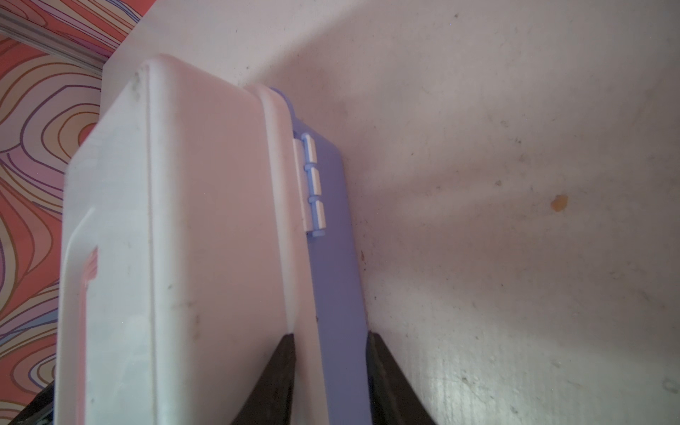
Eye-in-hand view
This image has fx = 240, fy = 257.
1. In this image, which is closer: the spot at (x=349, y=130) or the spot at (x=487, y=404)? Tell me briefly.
It looks like the spot at (x=487, y=404) is nearer.
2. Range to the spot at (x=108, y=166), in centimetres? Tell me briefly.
It's roughly 11.0 cm from the lens.
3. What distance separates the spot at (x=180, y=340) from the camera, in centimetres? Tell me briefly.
Roughly 7.2 cm.
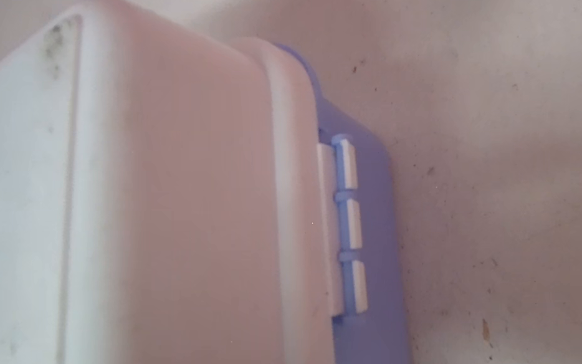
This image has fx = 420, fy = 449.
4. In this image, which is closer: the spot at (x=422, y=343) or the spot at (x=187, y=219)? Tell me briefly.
It looks like the spot at (x=187, y=219) is nearer.
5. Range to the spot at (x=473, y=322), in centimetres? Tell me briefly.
It's roughly 15.0 cm from the lens.
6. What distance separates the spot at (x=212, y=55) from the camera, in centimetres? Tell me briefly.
Roughly 10.4 cm.
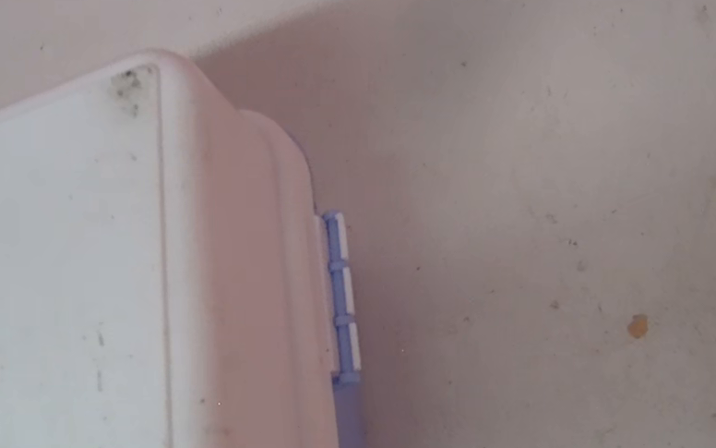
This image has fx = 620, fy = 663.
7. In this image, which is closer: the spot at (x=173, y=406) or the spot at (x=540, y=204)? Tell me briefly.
It looks like the spot at (x=173, y=406) is nearer.
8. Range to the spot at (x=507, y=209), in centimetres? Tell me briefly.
It's roughly 25.0 cm from the lens.
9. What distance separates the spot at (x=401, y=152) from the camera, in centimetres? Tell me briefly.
Roughly 27.1 cm.
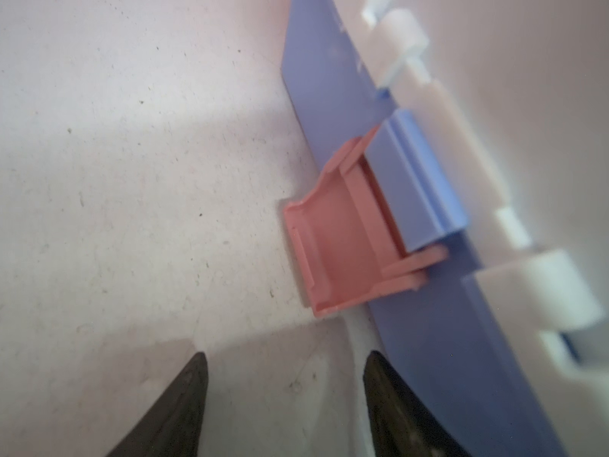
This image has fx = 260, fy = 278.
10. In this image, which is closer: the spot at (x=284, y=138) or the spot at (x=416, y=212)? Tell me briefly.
It looks like the spot at (x=416, y=212) is nearer.
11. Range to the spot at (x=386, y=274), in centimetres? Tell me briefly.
It's roughly 8.0 cm from the lens.
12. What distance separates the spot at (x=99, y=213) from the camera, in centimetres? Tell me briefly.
Roughly 10.5 cm.
